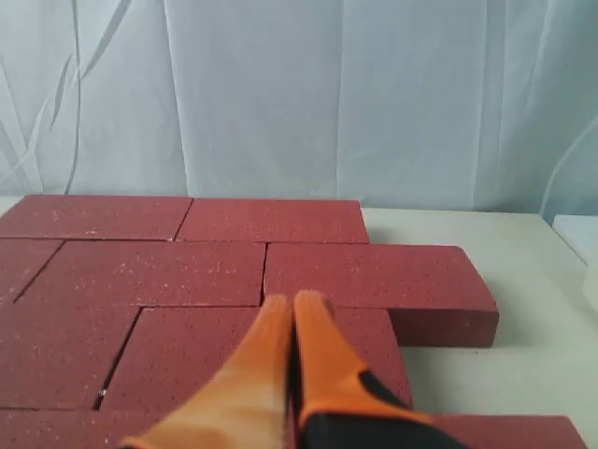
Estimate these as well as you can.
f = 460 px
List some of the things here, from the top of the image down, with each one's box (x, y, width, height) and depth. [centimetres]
- white plastic sheet: [0, 0, 598, 219], 68.6 cm
- red brick: [0, 195, 192, 45], 60.5 cm
- red brick: [178, 198, 191, 45], 60.6 cm
- white plastic object: [552, 215, 46, 50], 67.0 cm
- red brick: [20, 241, 245, 65], 49.9 cm
- red brick: [264, 243, 234, 103], 47.3 cm
- red brick: [0, 301, 136, 108], 39.0 cm
- red brick: [101, 308, 157, 105], 39.4 cm
- red brick: [335, 309, 77, 96], 42.3 cm
- red brick: [435, 415, 152, 34], 33.3 cm

